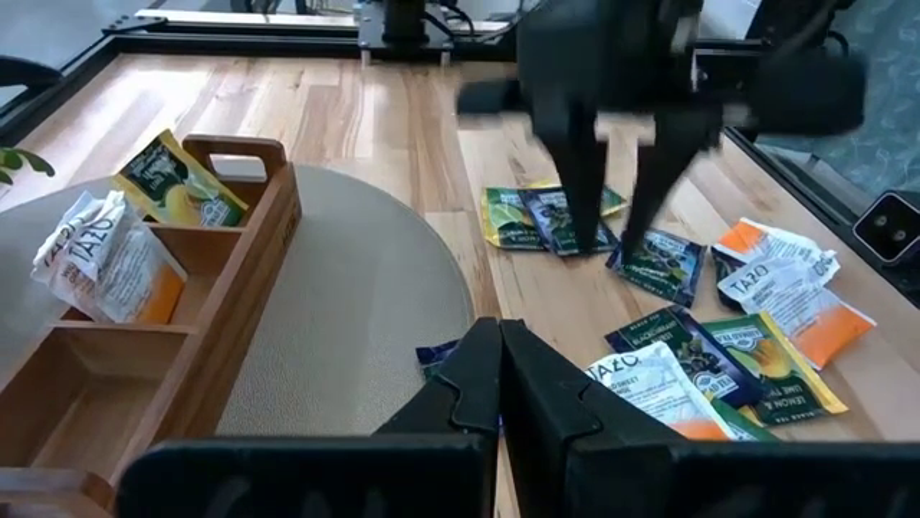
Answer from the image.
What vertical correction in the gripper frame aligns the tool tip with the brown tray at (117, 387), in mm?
Down by 90 mm
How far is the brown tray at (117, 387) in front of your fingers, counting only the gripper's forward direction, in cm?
Around 11.1 cm
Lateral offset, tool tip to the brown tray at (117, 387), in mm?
Left by 195 mm
